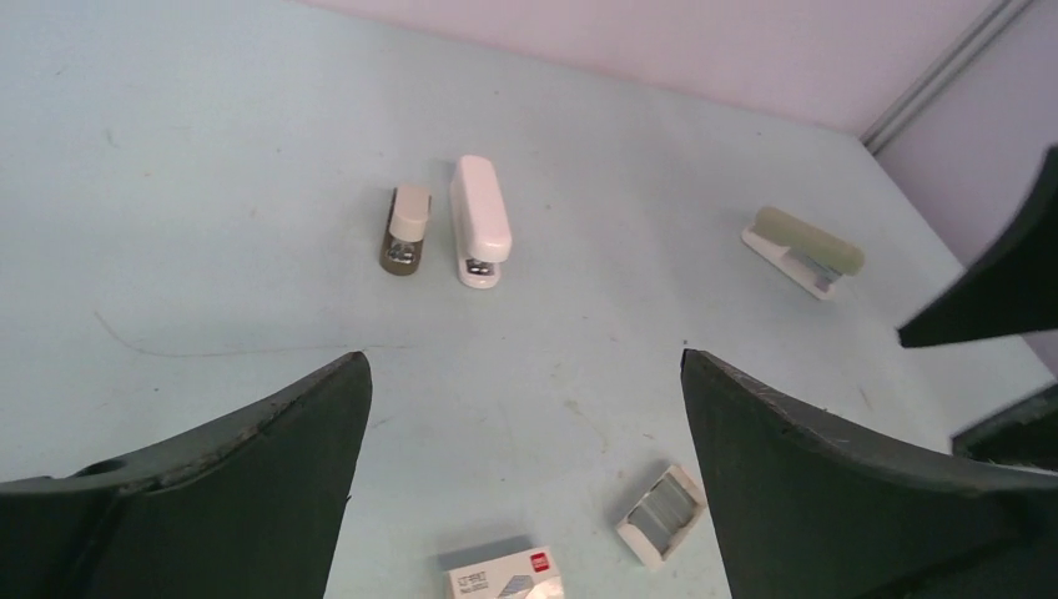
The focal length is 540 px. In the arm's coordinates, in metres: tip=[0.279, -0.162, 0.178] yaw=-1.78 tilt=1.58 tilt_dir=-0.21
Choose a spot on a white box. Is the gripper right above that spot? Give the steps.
White box: at (497, 574)
Where the gripper would land: (415, 539)
Offset right in the image: about 0.039 m
Offset up in the image: about -0.018 m
Image right, in the arm's axes = (cos(yaw), sin(yaw)) = (cos(-1.78), sin(-1.78)) = (-0.208, -0.978)
Image up, in the arm's axes = (-sin(yaw), cos(yaw)) = (0.978, -0.208)
Move = offset right * image right + offset up * image up = 0.039 * (-0.208, -0.978) + (-0.018) * (0.978, -0.208) = (-0.026, -0.034) m
Target = tip + move = (0.279, -0.162) + (-0.026, -0.034) = (0.253, -0.196) m
Length of the move = sqrt((-0.026)^2 + (-0.034)^2) = 0.043 m
Lined up (within 0.02 m)? 0.043 >= 0.02, so no
